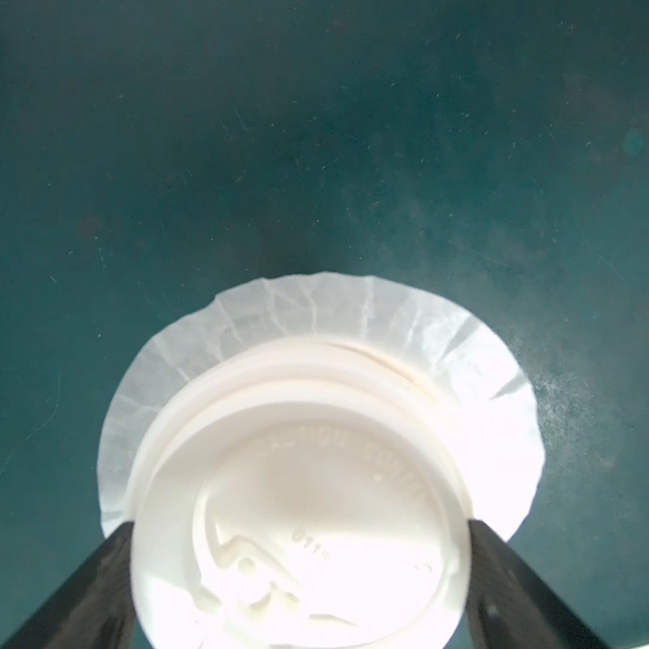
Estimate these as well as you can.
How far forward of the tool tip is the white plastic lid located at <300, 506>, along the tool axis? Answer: 0.9 centimeters ahead.
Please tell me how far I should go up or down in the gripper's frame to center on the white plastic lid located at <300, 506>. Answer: Around 0.5 centimeters up, I think.
